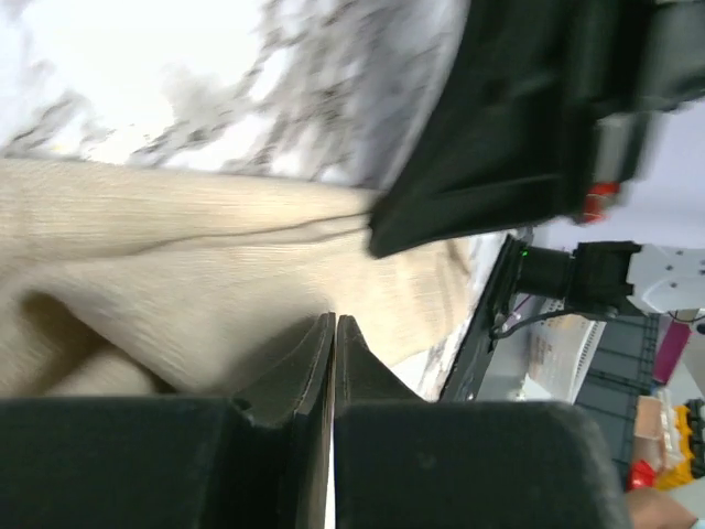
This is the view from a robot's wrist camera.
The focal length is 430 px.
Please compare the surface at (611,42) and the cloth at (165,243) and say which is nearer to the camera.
The cloth at (165,243) is closer to the camera.
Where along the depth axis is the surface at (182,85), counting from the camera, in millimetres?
About 107 mm from the camera.
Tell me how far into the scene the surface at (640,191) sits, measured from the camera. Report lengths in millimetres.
694 mm.
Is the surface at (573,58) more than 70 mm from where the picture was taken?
Yes
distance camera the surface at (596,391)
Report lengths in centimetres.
244.4 cm from the camera.
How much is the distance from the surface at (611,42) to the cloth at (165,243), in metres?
About 0.143 m apart.
